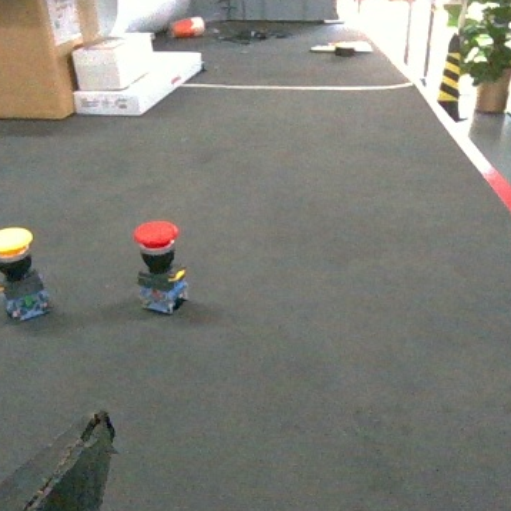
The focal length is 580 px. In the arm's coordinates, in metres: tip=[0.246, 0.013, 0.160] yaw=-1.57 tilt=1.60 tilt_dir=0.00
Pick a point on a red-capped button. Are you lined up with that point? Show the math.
Red-capped button: at (157, 234)
Going straight down, the gripper lands: below the image
Error right in the image ≈ -0.127 m
Error up in the image ≈ 0.386 m
Image right, in the arm's axes = (cos(yaw), sin(yaw)) = (cos(-1.57), sin(-1.57)) = (0.001, -1.000)
Image up, in the arm's axes = (-sin(yaw), cos(yaw)) = (1.000, 0.001)
Move = error right × image right + error up × image up = -0.127 × (0.001, -1.000) + 0.386 × (1.000, 0.001) = (0.386, 0.127) m
New position = tip + move = (0.246, 0.013) + (0.386, 0.127) = (0.632, 0.140) m
Distance to move = √(0.386² + 0.127²) = 0.406 m
Lined up (within 0.02 m)? 0.406 ≥ 0.02, so no
